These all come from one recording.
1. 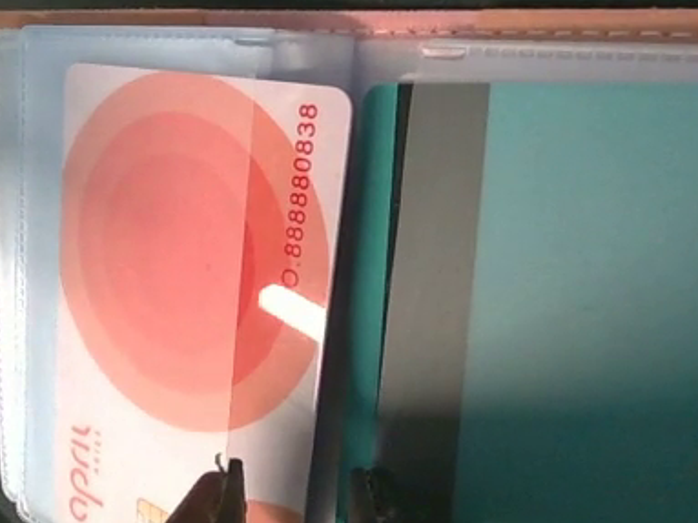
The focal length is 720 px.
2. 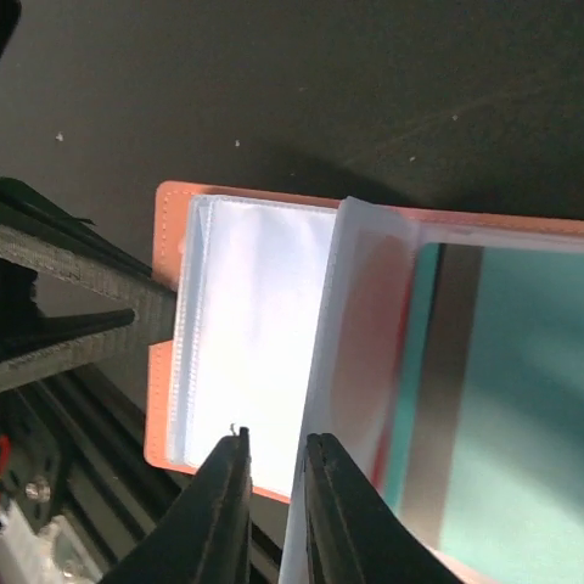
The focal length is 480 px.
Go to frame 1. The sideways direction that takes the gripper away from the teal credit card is left.
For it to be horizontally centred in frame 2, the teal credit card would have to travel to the left.
